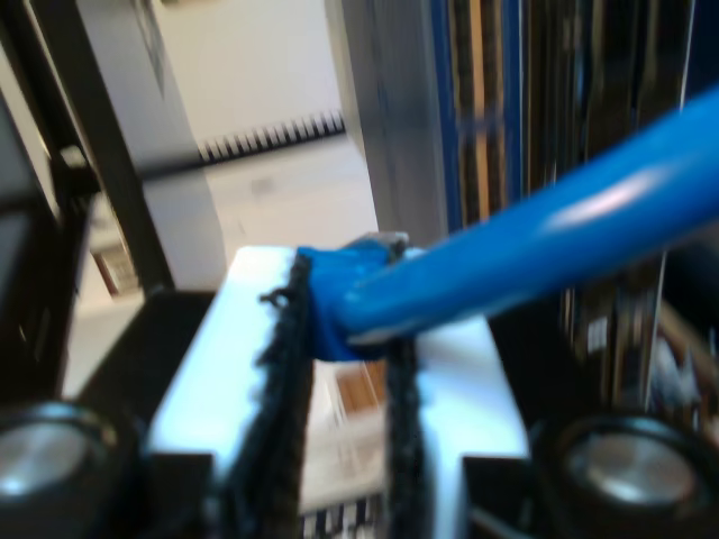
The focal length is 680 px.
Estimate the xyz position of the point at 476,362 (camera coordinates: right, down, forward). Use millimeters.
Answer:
(13, 11, 81)

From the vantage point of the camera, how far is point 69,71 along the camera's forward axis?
298 mm

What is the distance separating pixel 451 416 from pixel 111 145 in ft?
0.949

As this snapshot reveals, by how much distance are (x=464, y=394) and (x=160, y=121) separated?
17.22 inches

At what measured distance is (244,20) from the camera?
93.71 inches

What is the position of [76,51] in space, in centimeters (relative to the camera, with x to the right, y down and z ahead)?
(-12.5, -9.3, 29.7)

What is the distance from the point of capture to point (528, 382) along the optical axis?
78 millimetres

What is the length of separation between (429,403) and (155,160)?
365 mm

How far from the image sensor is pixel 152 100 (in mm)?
454

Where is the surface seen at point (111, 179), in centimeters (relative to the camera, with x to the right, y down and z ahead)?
(-12.2, -4.2, 32.7)

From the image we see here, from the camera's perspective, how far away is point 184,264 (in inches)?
16.29

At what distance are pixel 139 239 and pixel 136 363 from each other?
0.936 feet

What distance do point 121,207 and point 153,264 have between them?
1.43 inches

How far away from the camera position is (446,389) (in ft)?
0.249

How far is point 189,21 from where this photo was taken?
2.351 meters

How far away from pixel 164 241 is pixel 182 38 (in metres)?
2.209

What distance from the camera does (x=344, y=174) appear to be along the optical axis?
2721 mm

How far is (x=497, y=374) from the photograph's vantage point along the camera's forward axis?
79mm
